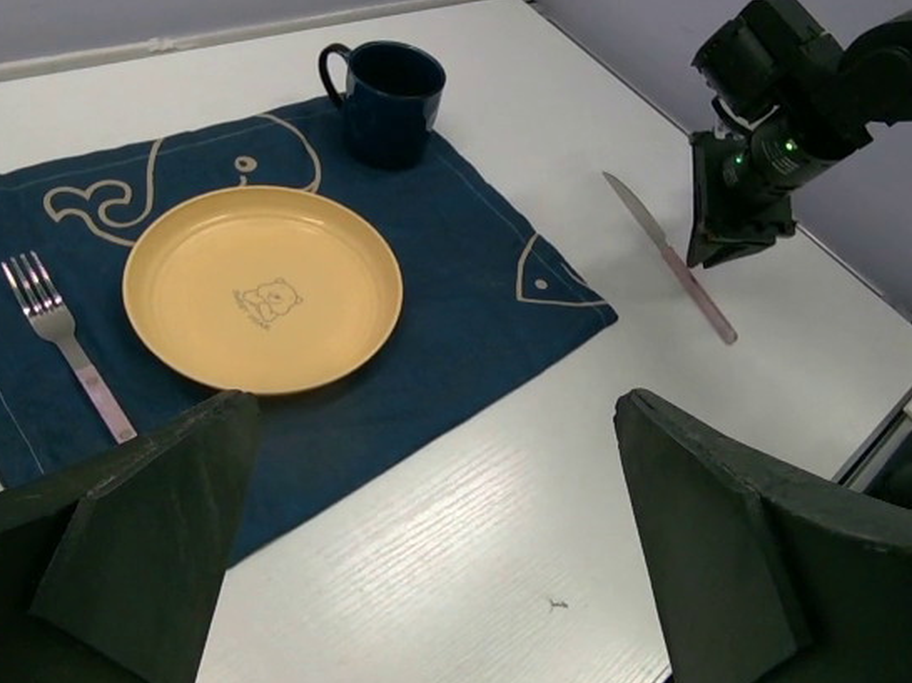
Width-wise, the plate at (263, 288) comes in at 20 centimeters.
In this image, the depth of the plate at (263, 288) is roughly 50 centimeters.
